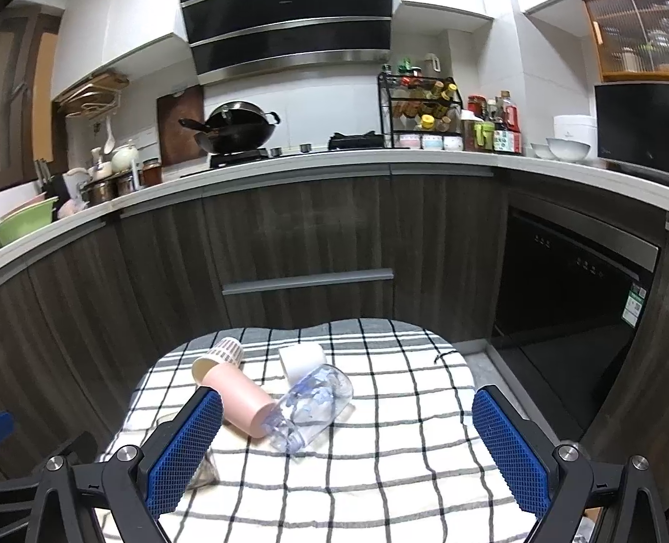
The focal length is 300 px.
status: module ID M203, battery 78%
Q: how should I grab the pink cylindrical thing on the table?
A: Close the jaws gently across its sides near the middle, taking care not to knock the items lying against it.
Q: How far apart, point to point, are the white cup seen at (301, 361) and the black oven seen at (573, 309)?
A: 68.1 cm
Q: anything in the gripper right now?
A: No, the blue-padded jaws are open and nothing is held between them.
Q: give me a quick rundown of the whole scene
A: This is a kitchen with dark wood-look cabinets and a pale counter holding a wok, a rack of bottles and some bowls. In front is a table with a white and dark checked cloth, where a pink cylinder, a clear bluish container and white cups lie in a cluster. Black appliances are on the right.
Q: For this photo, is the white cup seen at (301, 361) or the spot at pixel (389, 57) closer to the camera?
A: the white cup seen at (301, 361)
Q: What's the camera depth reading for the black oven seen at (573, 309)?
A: 58.9 cm
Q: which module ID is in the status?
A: M203
